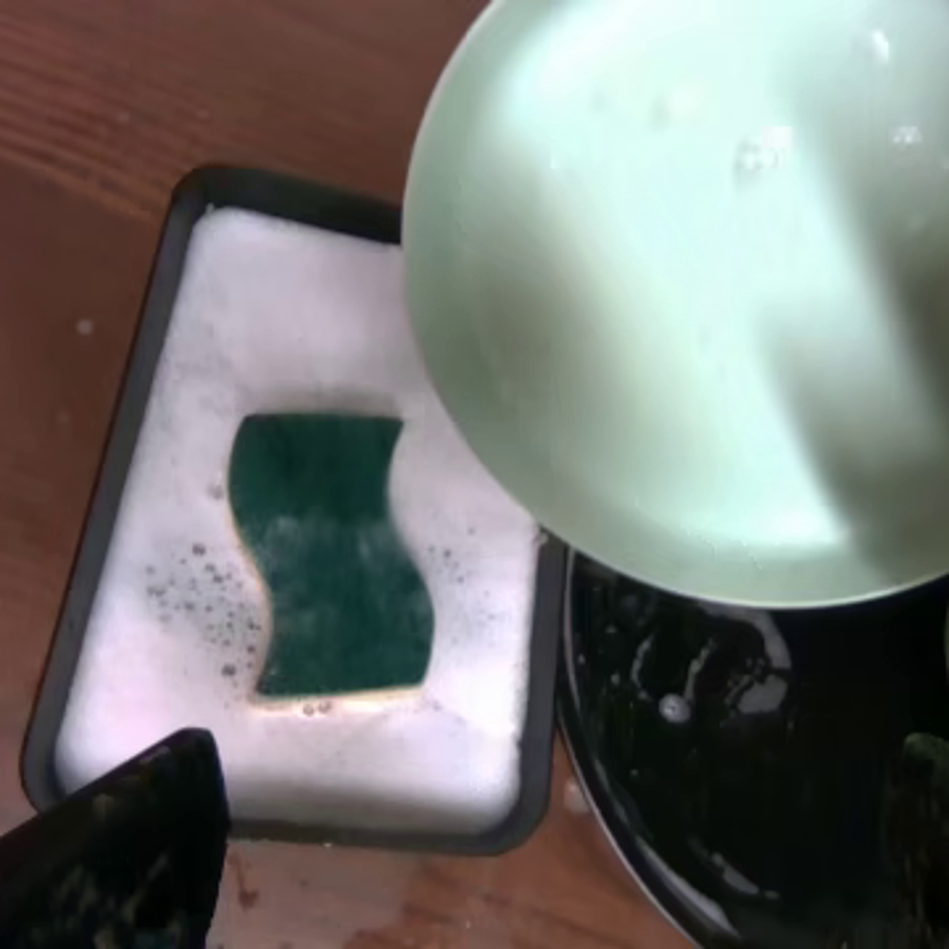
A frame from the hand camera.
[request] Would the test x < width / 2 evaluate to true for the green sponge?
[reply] yes
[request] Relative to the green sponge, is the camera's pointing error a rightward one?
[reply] yes
